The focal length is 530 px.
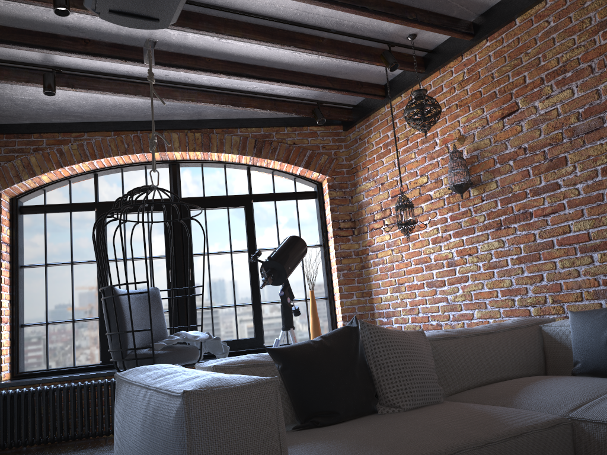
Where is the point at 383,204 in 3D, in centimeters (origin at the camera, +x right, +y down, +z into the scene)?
(71, -23, 467)

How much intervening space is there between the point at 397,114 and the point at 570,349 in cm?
248

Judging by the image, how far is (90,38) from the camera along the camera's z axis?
11.3 feet

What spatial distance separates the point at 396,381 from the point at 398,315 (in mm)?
2465

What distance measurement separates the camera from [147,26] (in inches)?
94.5

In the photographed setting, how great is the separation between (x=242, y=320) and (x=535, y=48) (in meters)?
39.9

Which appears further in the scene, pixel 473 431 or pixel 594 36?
pixel 594 36

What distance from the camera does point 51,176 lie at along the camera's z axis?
15.5 ft

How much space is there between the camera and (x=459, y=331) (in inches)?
107

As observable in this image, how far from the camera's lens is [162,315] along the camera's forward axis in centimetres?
350

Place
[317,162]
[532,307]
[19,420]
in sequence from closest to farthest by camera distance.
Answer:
[532,307]
[19,420]
[317,162]

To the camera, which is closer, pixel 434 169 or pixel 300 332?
pixel 434 169

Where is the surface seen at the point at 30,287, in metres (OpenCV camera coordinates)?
(-19.75, 4.11, 38.04)

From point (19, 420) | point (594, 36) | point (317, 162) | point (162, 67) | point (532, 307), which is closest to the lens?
point (594, 36)

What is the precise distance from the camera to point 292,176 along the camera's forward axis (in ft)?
17.4

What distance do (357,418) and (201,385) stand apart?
0.89m

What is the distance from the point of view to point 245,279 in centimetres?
4240

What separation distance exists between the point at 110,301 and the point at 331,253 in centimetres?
247

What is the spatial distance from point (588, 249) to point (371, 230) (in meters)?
2.10

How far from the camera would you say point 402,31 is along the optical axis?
147 inches

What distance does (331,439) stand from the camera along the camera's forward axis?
172 centimetres

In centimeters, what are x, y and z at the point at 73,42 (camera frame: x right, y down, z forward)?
(-148, -122, 339)
